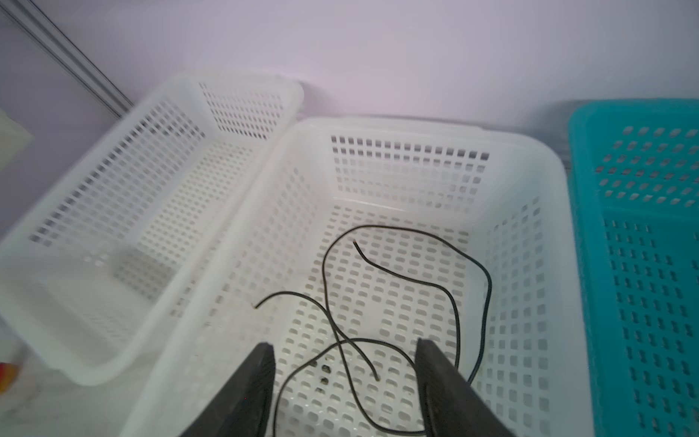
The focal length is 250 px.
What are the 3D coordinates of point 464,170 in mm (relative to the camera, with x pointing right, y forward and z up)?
(119, 264, 47)

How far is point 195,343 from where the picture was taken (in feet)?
0.66

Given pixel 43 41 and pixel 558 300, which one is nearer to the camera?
pixel 558 300

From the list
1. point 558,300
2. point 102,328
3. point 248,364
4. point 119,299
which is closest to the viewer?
point 248,364

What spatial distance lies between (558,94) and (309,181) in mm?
279

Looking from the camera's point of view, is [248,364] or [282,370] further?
[282,370]

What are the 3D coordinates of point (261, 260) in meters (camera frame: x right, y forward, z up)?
(-0.089, 0.254, -0.039)

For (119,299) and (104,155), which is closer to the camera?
(119,299)

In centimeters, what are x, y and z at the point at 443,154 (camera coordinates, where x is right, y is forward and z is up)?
(9.5, 25.8, 6.2)

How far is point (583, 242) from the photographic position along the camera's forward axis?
180mm

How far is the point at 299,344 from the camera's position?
0.887ft

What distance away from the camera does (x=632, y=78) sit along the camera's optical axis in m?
0.23

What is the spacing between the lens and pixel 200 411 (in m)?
0.21

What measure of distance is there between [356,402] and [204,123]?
0.46 metres

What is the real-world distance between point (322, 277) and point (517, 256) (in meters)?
0.20

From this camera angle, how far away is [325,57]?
0.994ft

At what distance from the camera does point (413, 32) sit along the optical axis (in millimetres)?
253

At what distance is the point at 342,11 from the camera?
0.26 metres

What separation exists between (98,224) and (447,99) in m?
0.49

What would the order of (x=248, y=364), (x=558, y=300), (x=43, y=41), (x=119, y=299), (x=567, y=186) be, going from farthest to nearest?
(x=43, y=41) → (x=119, y=299) → (x=567, y=186) → (x=558, y=300) → (x=248, y=364)

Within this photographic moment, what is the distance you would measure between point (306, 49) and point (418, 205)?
22.6 centimetres

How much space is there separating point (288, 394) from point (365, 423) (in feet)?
0.25

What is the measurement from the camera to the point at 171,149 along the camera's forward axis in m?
0.40
